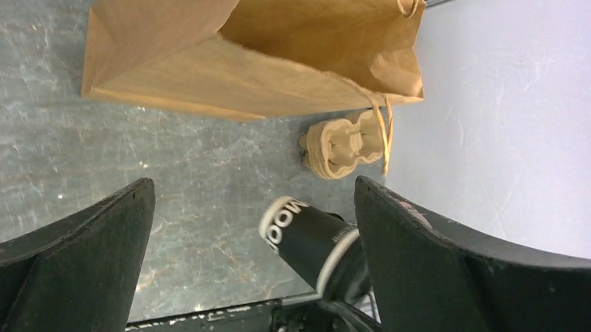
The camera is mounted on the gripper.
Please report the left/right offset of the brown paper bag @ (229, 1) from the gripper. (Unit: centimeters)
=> Looks like 1.4 cm to the left.
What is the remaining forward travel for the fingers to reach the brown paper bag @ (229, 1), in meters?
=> Close to 0.121 m.
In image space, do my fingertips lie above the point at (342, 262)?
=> Yes.
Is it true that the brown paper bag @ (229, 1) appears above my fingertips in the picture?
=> Yes.
